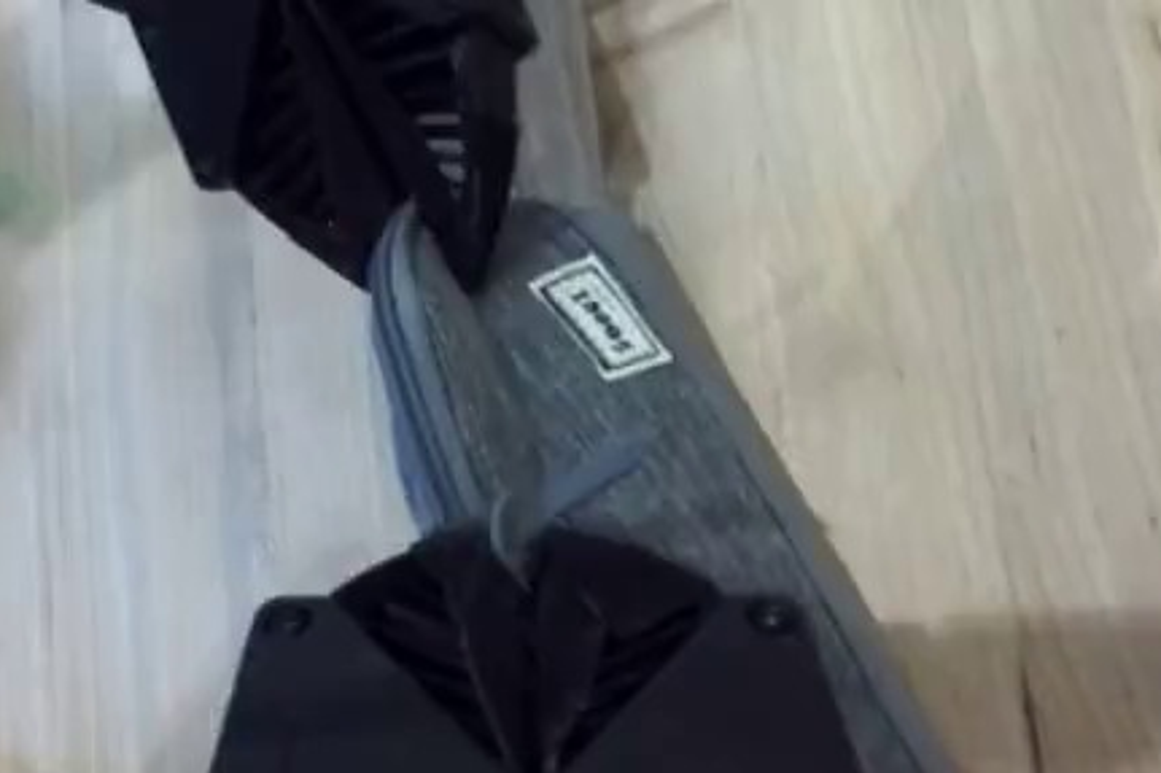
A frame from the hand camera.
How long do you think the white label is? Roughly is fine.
0.03 meters
